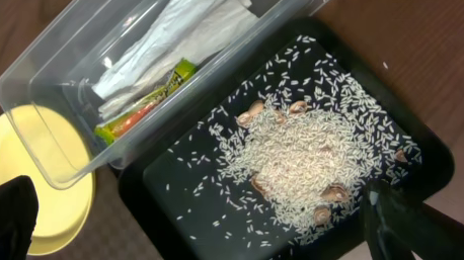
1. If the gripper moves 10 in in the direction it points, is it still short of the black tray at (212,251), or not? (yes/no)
no
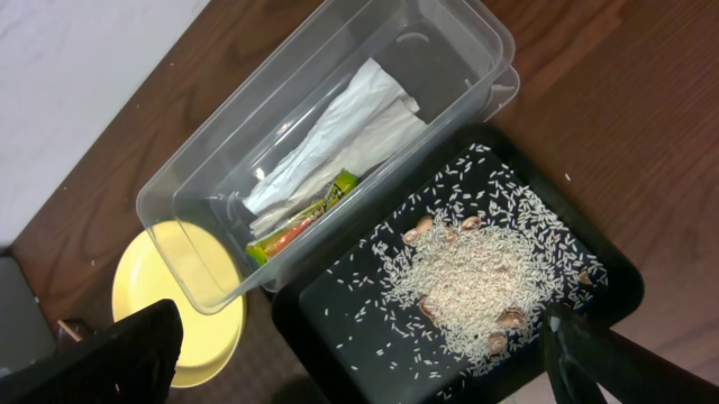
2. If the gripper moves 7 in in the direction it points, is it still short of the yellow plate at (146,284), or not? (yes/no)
yes
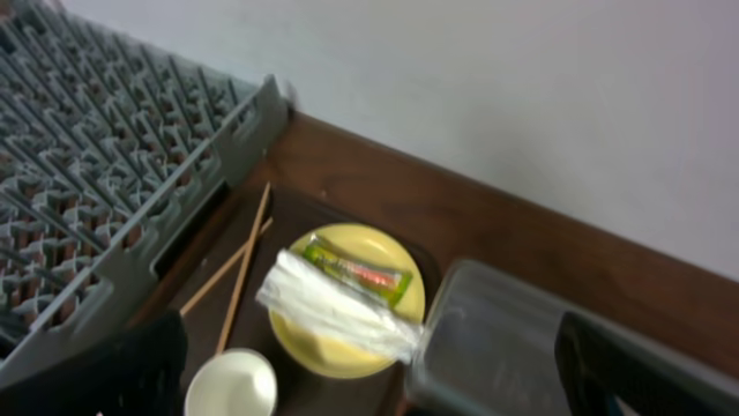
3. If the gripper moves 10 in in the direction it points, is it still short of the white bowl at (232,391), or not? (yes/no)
no
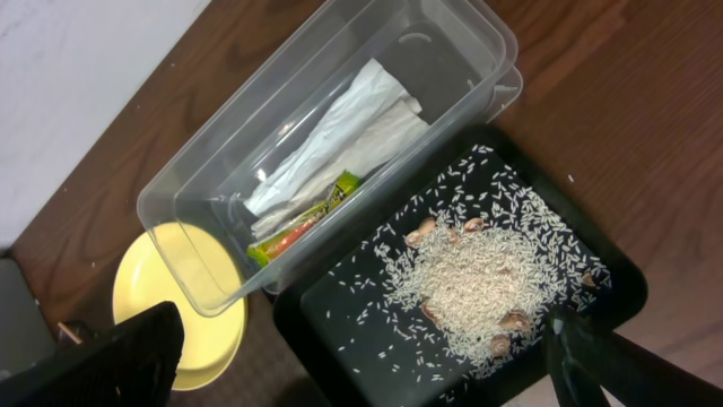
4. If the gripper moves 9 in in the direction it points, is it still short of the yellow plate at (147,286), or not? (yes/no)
yes
